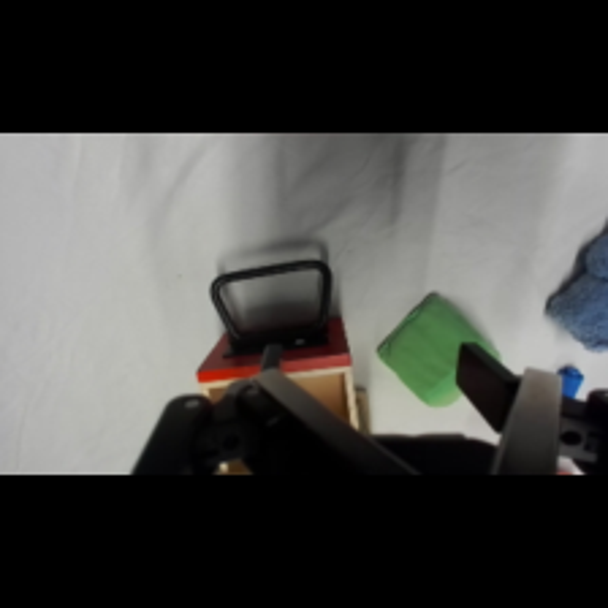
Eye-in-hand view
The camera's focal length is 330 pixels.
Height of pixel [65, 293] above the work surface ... 0.00 m
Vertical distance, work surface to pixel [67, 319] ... 0.00 m
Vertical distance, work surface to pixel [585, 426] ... 0.22 m
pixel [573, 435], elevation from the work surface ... 0.22 m
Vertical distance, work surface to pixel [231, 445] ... 0.22 m
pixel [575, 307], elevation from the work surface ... 0.03 m
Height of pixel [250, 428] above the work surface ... 0.22 m
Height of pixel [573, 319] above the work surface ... 0.03 m
